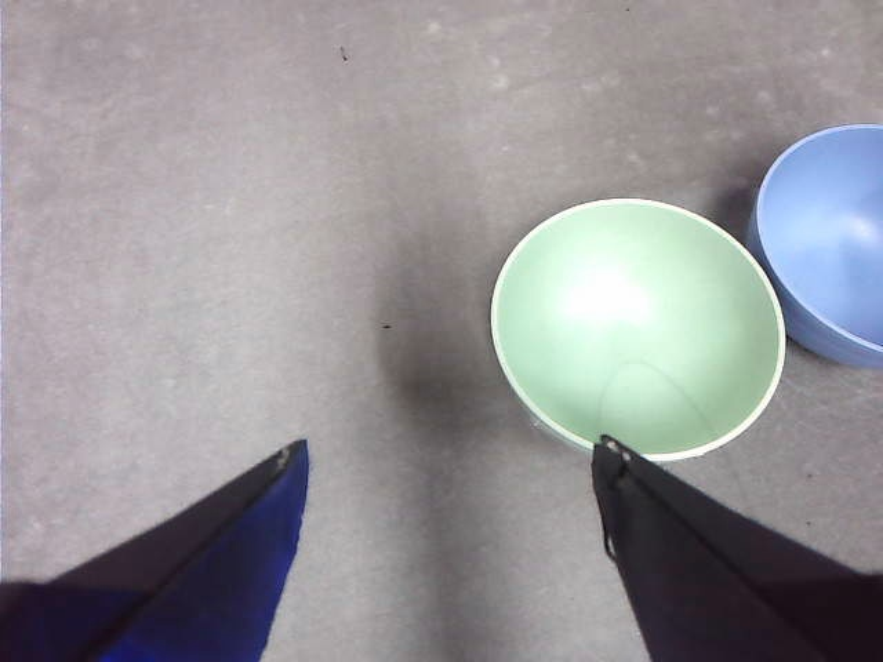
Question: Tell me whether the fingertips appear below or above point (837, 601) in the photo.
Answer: above

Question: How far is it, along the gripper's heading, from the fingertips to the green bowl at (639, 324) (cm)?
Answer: 26.0

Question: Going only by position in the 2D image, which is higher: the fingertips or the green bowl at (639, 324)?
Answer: the green bowl at (639, 324)

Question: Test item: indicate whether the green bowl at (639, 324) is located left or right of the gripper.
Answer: right

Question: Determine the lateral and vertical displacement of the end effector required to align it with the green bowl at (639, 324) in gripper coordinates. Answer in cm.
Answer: right by 11.9 and down by 6.4

